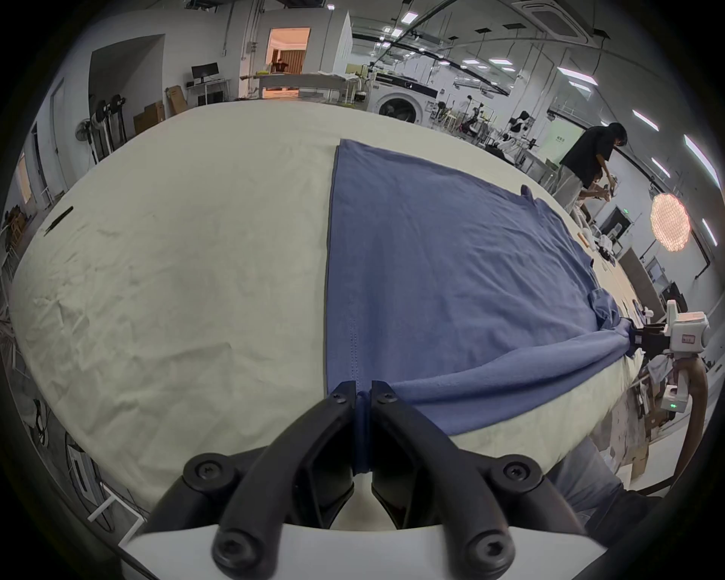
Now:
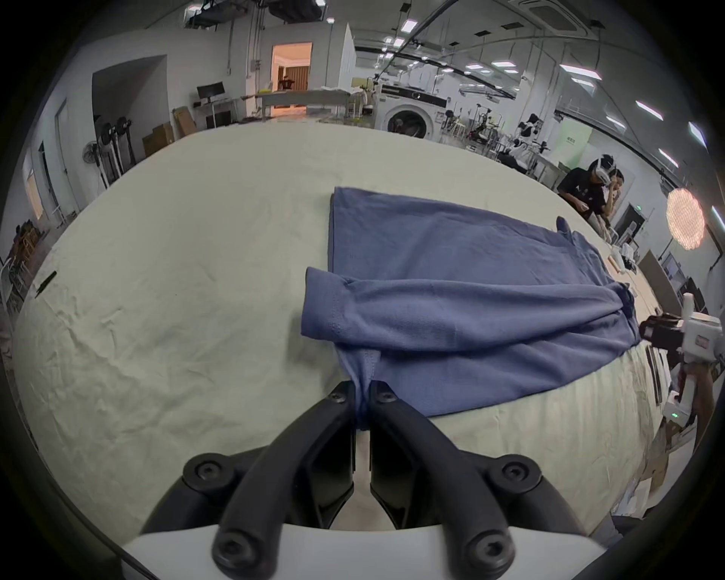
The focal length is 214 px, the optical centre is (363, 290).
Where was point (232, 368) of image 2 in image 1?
[274, 222]
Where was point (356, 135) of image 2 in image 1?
[352, 112]
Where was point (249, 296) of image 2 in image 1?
[285, 189]
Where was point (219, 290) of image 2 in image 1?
[261, 186]
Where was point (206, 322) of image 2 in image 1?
[252, 201]
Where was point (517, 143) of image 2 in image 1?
[506, 137]
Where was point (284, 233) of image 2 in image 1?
[306, 163]
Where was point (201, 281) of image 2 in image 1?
[245, 182]
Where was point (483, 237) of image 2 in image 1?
[453, 184]
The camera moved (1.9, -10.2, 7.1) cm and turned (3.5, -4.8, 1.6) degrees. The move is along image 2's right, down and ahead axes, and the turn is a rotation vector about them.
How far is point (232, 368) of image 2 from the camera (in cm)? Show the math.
In image 1: (274, 222)
Lens distortion: too large to triangulate
Estimated depth ≈ 11.9 cm
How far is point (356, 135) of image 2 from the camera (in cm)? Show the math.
In image 1: (352, 112)
Lens distortion: too large to triangulate
Estimated depth ≈ 52.9 cm
